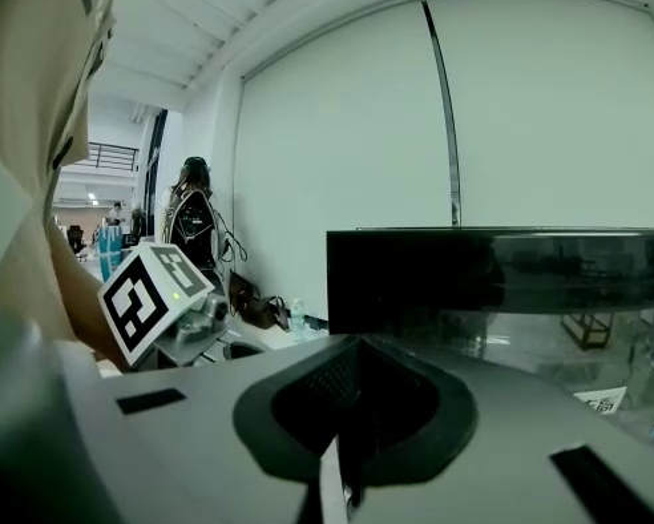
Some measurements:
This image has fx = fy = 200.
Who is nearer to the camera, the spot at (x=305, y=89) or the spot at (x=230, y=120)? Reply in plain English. Closer: the spot at (x=305, y=89)
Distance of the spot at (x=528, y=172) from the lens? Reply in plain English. Close to 20.0 in.
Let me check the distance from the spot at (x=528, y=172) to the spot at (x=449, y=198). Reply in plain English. My estimate is 14.4 in.
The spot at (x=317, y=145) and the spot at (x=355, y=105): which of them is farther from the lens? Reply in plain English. The spot at (x=317, y=145) sits farther back.
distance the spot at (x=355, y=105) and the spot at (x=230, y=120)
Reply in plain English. Looks like 50.2 in.
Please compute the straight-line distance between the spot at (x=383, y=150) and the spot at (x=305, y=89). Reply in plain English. Straight line: 31.0 in.
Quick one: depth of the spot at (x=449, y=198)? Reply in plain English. That's 28.2 in.
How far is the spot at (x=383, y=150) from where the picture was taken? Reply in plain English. I'd say 33.6 in.
